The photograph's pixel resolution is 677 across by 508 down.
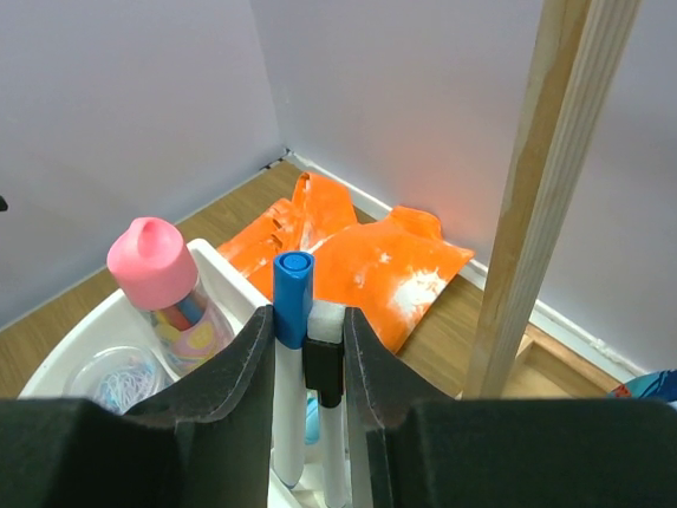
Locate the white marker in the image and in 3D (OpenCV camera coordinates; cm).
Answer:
(291, 314), at (-1.4, 1.8, 13.7)

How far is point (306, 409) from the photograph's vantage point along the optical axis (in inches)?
6.64

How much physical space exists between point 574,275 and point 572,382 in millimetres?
122

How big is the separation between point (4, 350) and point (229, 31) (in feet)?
1.857

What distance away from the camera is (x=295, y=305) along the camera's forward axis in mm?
136

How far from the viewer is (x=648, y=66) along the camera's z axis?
36.1cm

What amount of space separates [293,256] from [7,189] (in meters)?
0.648

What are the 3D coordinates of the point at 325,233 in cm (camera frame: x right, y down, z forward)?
(-1.8, -2.8, 62.3)

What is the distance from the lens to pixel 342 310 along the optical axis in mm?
143

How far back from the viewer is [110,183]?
0.704 metres

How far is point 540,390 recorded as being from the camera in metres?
0.494

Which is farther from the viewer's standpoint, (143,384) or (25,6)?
(25,6)

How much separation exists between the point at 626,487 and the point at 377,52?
60.7cm

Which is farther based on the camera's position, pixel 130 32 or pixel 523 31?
pixel 130 32

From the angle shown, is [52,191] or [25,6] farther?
[52,191]

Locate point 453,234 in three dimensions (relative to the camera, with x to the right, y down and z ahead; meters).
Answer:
(0.161, -0.027, 0.654)

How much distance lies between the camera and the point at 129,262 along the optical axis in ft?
0.780

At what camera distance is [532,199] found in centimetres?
21.7
